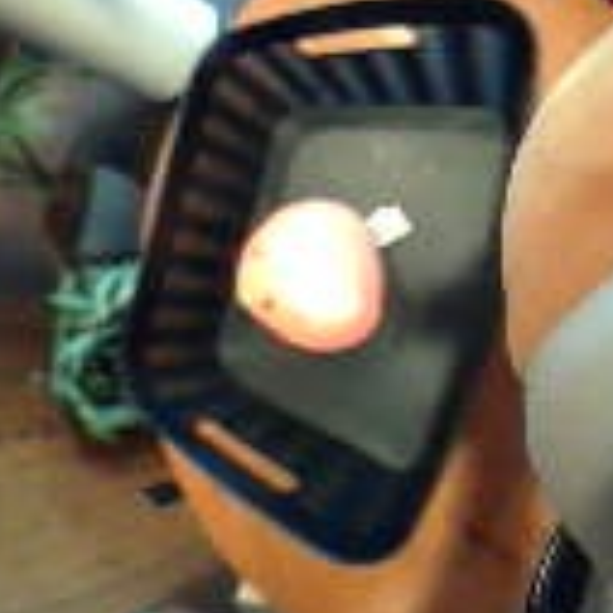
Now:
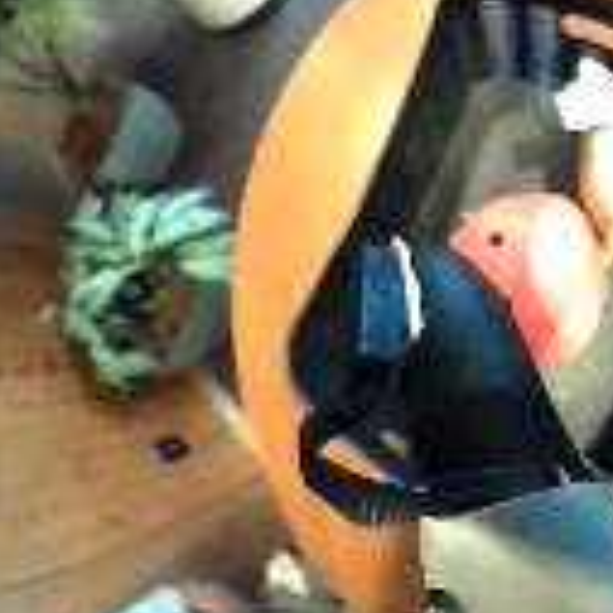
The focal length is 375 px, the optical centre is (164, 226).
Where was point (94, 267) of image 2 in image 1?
[70, 334]
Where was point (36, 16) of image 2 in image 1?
[2, 116]
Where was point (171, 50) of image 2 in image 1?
[132, 129]
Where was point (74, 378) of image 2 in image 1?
[70, 439]
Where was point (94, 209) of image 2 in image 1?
[69, 283]
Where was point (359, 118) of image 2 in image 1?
hidden
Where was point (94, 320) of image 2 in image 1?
[77, 382]
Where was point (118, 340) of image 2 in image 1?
[102, 398]
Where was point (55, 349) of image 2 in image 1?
[52, 416]
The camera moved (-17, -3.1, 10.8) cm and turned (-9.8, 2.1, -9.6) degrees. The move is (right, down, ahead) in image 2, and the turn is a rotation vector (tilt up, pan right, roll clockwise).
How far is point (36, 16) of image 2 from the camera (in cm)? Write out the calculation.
Match in image 1: (2, 116)
Lens distortion: too large to triangulate
Depth by eye: about 114.1 cm
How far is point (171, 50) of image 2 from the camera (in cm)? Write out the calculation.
Match in image 1: (132, 129)
Lens distortion: too large to triangulate
Depth by eye: about 183.5 cm
